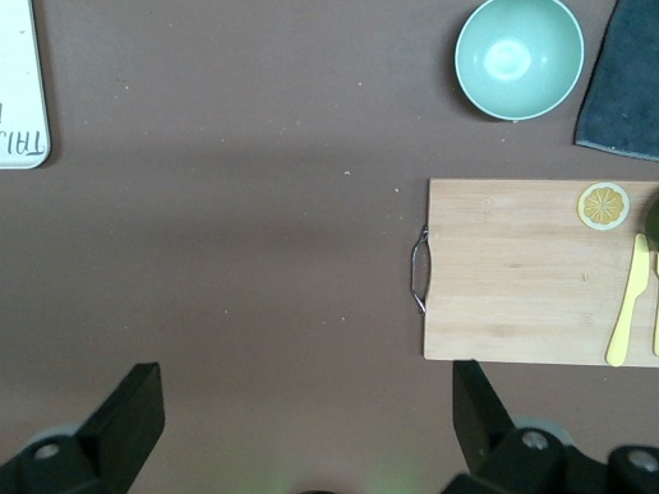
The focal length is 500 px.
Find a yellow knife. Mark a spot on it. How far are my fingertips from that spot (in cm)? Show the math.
Where the fingertips would meet: at (308, 369), depth ≈ 16.4 cm
Yellow knife: at (640, 263), depth ≈ 58.7 cm
Ahead = object depth - fingertip depth = 58.7 - 16.4 = 42.3 cm
Right of the fingertips ≈ 36.9 cm
Down from the fingertips ≈ 2.9 cm
Total distance = √(ahead² + right² + down²) = √(42.3² + 36.9² + 2.9²) = 56.2 cm
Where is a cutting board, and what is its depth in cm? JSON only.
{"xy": [526, 282], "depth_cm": 60.4}
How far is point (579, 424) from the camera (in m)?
0.644
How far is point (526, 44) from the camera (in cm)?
54.9
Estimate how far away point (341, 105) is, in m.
0.591
